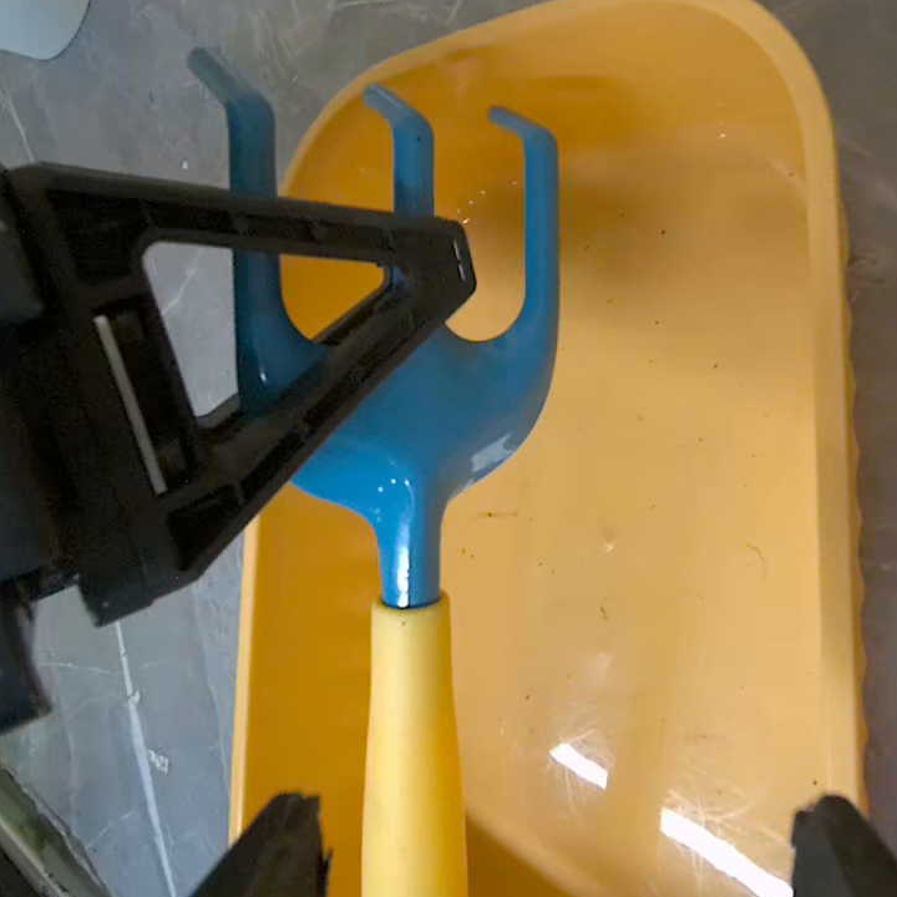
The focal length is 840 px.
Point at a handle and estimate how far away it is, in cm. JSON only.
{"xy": [412, 847], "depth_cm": 16.6}
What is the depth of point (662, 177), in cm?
25.3
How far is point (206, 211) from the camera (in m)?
0.139
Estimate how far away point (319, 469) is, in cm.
17.4
